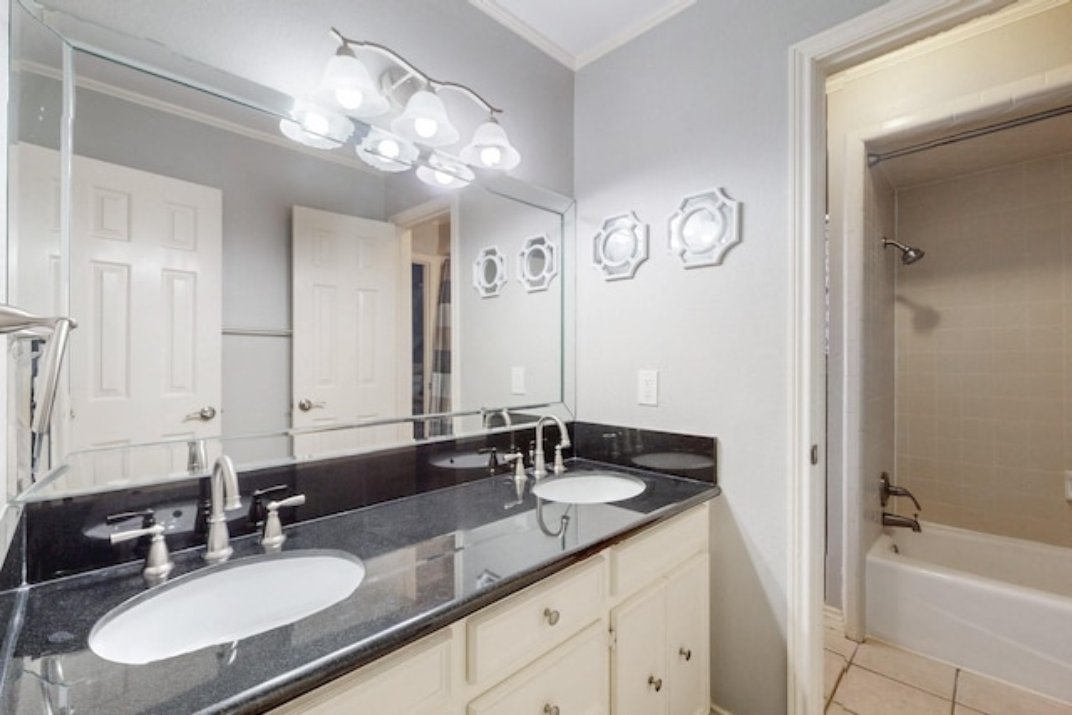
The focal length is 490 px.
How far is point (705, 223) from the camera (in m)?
1.593
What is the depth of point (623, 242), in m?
1.818
